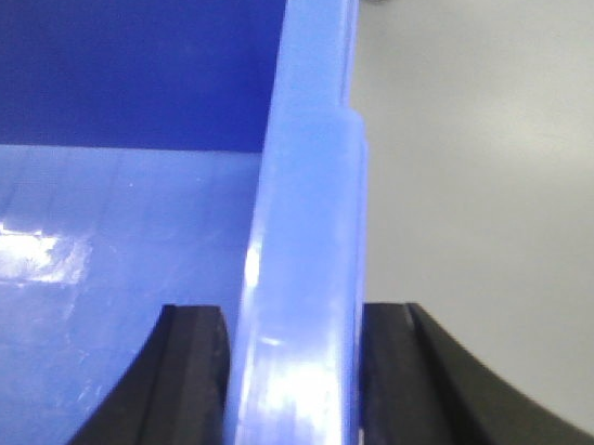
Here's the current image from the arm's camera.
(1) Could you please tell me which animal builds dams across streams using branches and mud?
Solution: Beavers build dams across streams using branches and mud.
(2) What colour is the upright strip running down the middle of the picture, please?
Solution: Blue
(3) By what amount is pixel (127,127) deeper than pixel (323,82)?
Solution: 0.159 metres.
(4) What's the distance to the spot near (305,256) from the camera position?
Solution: 0.122 metres.
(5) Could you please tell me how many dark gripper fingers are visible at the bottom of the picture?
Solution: There are two dark gripper fingers visible.
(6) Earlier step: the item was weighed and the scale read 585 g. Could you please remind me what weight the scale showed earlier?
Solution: 585 g
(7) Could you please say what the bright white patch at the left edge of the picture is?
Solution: It is a glare of light reflecting off a shiny surface.
